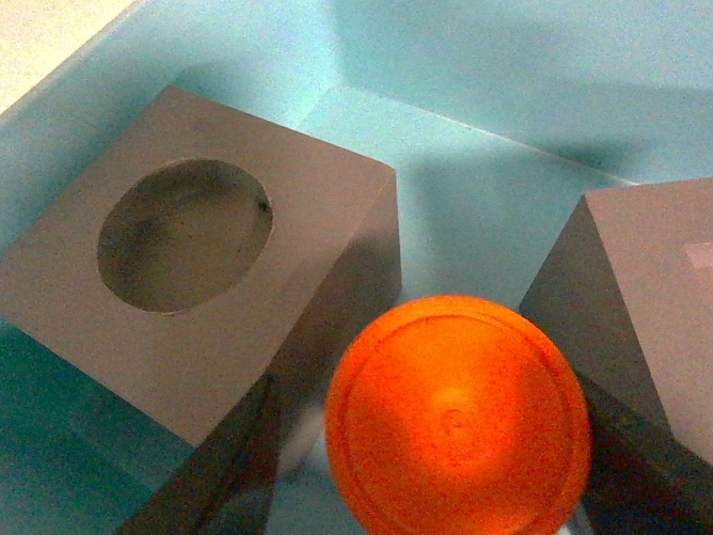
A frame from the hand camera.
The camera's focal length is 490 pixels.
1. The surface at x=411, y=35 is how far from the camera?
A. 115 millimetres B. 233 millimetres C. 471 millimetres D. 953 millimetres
B
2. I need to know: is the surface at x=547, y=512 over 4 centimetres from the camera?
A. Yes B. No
A
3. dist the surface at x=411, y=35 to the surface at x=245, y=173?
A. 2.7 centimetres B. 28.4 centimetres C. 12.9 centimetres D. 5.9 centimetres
C
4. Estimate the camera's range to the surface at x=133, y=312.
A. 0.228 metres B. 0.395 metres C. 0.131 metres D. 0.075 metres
C
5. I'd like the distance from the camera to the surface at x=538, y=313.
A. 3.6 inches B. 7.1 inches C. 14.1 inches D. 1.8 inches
B
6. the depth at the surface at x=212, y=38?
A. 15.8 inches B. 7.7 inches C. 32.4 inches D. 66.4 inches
B
